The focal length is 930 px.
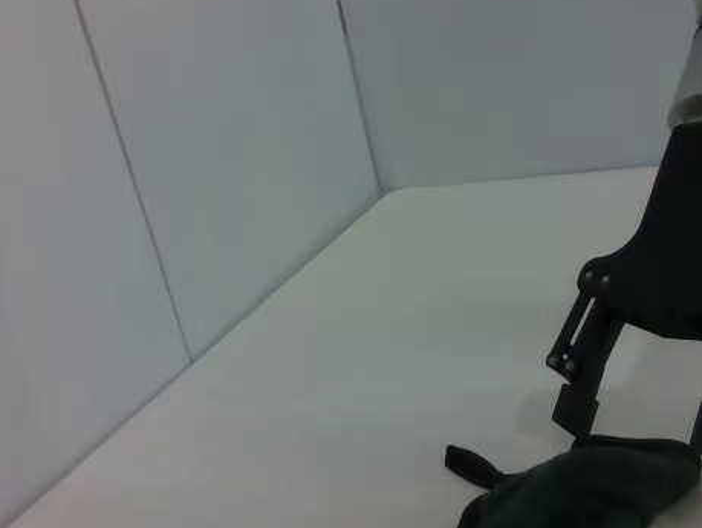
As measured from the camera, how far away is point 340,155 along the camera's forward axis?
0.964m

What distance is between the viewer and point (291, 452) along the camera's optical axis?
57.7cm

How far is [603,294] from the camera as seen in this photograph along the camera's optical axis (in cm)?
42.1

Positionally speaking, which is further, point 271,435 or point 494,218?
point 494,218

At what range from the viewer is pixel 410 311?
737 mm

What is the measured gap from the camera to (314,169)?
913mm

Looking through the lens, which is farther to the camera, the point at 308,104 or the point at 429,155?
the point at 429,155

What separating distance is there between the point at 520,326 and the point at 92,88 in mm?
343

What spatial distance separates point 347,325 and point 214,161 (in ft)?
0.572

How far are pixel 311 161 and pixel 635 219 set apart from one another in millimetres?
308

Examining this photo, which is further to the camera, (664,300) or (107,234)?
(107,234)

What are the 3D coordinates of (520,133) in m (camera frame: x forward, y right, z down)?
(0.967, 0.176, -0.135)

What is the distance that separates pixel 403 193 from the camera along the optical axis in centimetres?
103.8

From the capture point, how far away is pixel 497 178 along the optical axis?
1.004m

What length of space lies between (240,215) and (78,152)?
195 millimetres

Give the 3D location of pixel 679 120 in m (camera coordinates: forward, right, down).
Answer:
(0.432, 0.152, -0.066)

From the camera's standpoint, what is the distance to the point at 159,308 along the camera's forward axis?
0.701 metres

